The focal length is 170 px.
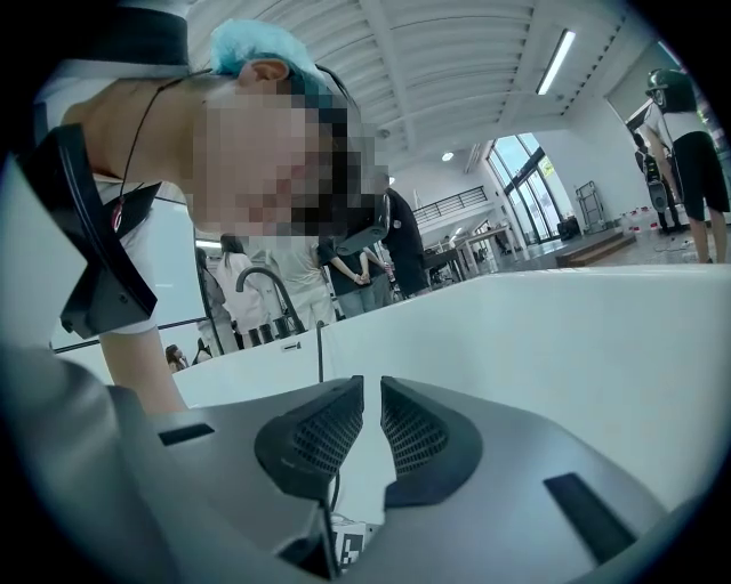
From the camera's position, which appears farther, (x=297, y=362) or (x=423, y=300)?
(x=297, y=362)

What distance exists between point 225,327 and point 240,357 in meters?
0.85

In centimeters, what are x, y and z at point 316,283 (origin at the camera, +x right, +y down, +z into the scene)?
(-39.9, -9.4, 127.1)

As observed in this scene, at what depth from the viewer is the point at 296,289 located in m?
1.21

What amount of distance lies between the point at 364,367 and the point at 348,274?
92.5 cm

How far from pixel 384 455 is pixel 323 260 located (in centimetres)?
125.3

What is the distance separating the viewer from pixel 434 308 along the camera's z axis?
458mm

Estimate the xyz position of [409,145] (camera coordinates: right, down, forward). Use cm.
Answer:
(64.8, -245.1, 222.9)

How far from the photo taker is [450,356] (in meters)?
0.45

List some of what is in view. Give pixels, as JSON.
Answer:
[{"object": "curved black tap", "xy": [279, 285]}]

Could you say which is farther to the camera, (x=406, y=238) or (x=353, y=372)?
(x=406, y=238)

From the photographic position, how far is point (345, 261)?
1345 millimetres

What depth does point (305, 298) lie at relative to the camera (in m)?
1.22

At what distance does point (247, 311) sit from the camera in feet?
3.90

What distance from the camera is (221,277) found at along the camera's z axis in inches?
44.78

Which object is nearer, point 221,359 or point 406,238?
point 221,359

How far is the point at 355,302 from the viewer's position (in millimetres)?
1376

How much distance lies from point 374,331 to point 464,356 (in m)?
0.28
